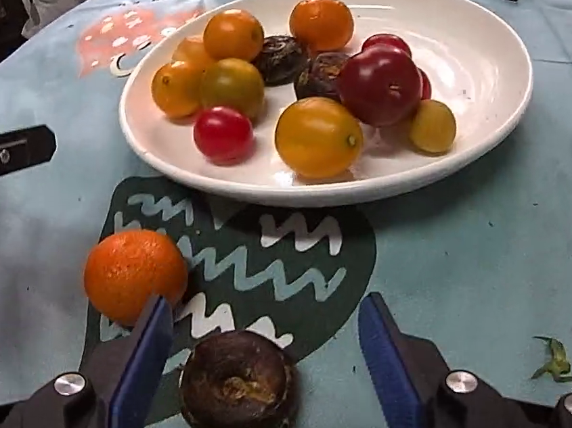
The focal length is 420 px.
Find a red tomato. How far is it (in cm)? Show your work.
Position in the image: (223, 129)
Edge pixels: (193, 135), (253, 135)
Span in the image = 253 - 193 = 60 px
Real span ~ 3.1 cm
Depth = focal length * real span / span in the image = 420 * 3.1 / 60 = 21.7 cm
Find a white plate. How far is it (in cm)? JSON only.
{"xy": [474, 59], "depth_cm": 24.0}
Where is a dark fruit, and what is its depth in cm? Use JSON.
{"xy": [237, 383], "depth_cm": 12.9}
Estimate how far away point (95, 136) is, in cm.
28.4
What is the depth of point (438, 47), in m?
0.266
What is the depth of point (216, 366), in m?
0.132
